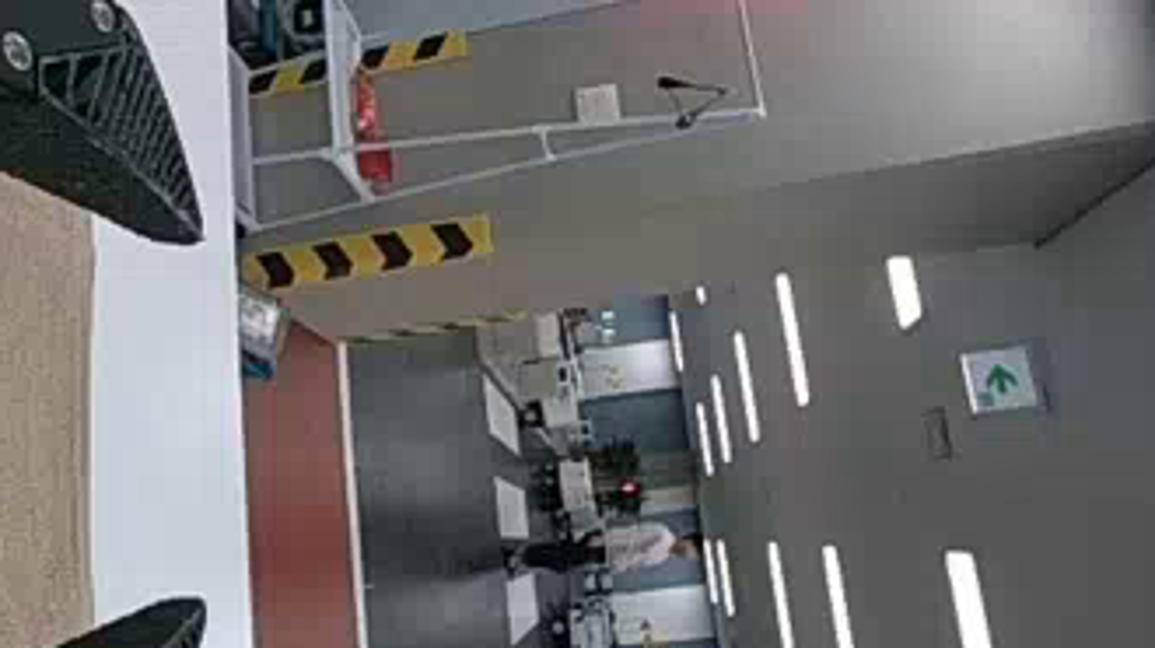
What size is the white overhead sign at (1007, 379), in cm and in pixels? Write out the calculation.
True size: about 24.5 cm
Edge pixels: (966, 387), (1035, 375)
Size in pixels = sqrt((1035 - 966)^2 + (387 - 375)^2) = 70 px
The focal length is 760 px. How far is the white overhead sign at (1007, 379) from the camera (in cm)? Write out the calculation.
Depth = focal length * true size / size in pixels = 760 * 24.5 / 70 = 266.0 cm
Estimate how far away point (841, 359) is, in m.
5.21
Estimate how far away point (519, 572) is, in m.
7.56
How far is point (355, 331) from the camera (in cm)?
295.3
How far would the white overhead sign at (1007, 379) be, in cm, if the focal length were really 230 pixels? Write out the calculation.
Depth = focal length * true size / size in pixels = 230 * 24.5 / 70 = 80.5 cm
